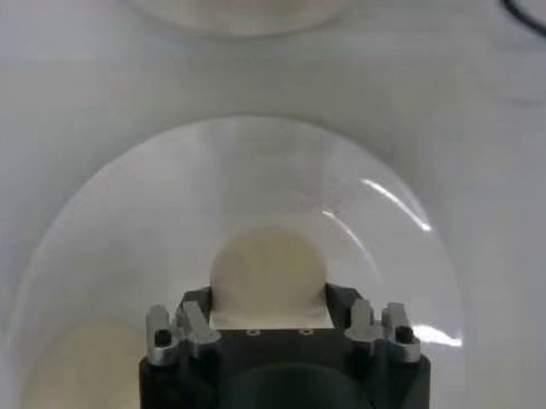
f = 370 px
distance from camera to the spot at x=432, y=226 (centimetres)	31.2
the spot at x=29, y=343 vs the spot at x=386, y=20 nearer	spot at x=29, y=343
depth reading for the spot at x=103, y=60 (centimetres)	26.0
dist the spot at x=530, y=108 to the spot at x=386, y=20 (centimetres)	15.3
